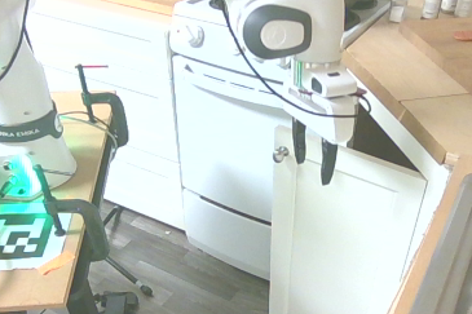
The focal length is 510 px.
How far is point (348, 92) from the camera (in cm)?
83.5
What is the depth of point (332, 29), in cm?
82.2
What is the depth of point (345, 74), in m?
0.850
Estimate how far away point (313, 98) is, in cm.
89.3
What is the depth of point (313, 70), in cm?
84.5
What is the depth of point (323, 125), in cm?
87.6
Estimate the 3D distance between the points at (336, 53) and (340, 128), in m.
0.127
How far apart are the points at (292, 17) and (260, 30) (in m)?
0.054
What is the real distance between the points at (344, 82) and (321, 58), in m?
0.056
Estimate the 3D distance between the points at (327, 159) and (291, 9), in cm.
26.8
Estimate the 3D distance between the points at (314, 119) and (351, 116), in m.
0.078
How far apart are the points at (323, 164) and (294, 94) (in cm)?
14.7
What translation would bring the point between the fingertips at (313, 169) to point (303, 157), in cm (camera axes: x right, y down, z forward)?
-1.9, -2.7, 2.6
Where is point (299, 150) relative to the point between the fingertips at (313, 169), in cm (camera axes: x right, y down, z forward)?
-2.7, -3.9, 1.5
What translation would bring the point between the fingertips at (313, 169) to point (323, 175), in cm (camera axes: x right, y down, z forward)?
1.6, 1.1, -4.8
